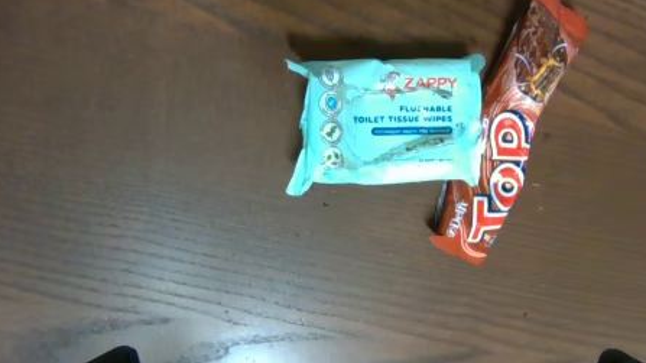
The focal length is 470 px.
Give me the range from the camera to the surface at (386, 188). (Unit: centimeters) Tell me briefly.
Roughly 31.0 cm.
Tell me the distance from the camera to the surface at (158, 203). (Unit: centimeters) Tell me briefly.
29.4 cm from the camera.
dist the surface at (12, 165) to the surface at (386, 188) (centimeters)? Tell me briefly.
Estimated: 22.0 cm.
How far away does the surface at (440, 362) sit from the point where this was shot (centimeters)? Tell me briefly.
Close to 33.0 cm.
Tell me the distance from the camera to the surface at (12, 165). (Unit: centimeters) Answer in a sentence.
The camera is 28.2 cm from the surface at (12, 165).
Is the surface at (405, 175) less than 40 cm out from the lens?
Yes
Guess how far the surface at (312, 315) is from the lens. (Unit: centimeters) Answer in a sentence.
The camera is 31.4 cm from the surface at (312, 315).
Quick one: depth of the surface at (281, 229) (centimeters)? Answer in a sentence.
It's about 30.5 cm away.
